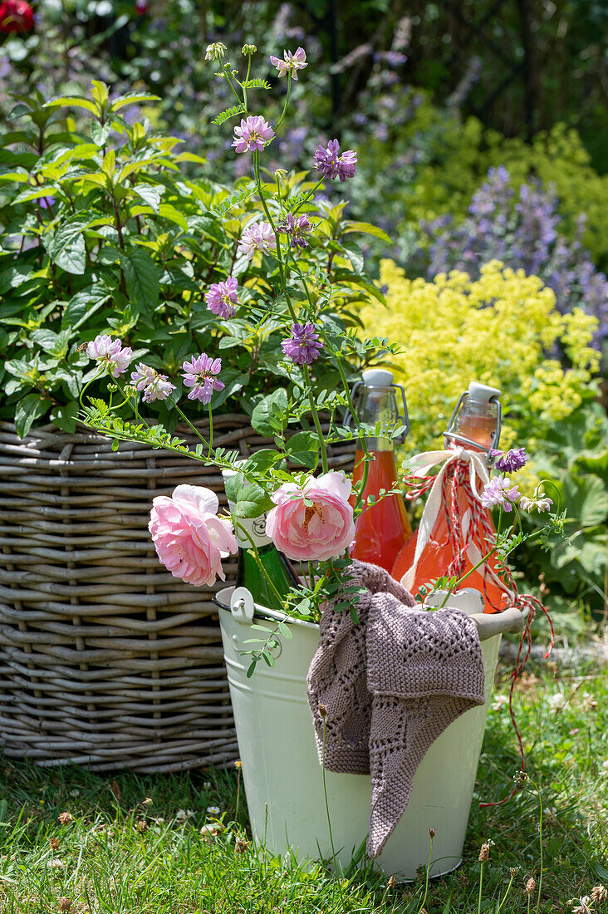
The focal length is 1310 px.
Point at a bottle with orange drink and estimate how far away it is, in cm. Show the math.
Location: (380, 473)
Opposite edges: (380, 368), (383, 567)
Size in pixels = √((383 - 380)² + (567 - 368)²) = 199 px
Physical size ≈ 20.1 cm
Distance = focal length × physical size / size in pixels = 1310 × 20.1 / 199 = 132.3 cm
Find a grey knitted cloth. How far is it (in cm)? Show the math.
Location: (390, 688)
Opposite edges: (369, 856), (401, 587)
Size in pixels = √((401 - 369)² + (856 - 587)²) = 271 px
Physical size ≈ 23.4 cm
Distance = focal length × physical size / size in pixels = 1310 × 23.4 / 271 = 113.1 cm
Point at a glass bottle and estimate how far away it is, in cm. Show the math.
Location: (438, 544)
Opposite edges: (446, 573), (481, 385)
Size in pixels = √((481 - 446)² + (573 - 385)²) = 191 px
Physical size ≈ 18.6 cm
Distance = focal length × physical size / size in pixels = 1310 × 18.6 / 191 = 127.6 cm
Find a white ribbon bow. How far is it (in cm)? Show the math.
Location: (436, 496)
Opposite edges: (409, 590), (458, 449)
Size in pixels = √((458 - 409)² + (590 - 449)²) = 149 px
Physical size ≈ 14.5 cm
Distance = focal length × physical size / size in pixels = 1310 × 14.5 / 149 = 127.5 cm
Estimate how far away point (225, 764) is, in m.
1.428
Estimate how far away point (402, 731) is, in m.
1.130
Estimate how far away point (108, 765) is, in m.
1.420
